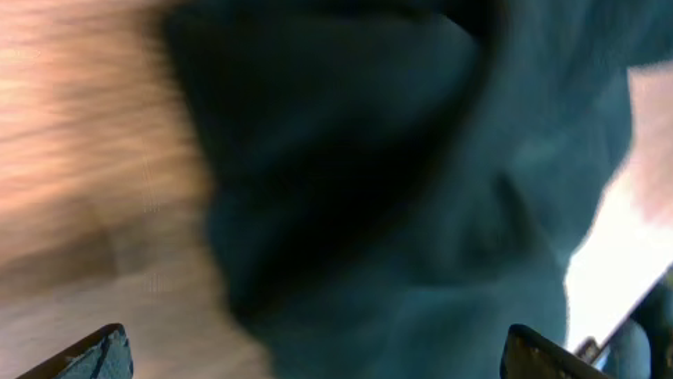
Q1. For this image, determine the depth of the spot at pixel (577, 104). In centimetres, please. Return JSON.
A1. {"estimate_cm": 22.7}

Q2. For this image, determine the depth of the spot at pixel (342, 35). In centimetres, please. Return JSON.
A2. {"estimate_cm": 11.3}

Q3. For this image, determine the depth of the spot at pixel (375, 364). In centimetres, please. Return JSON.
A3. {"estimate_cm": 16.7}

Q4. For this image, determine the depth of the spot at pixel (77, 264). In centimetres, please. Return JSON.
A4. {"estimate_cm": 9.9}

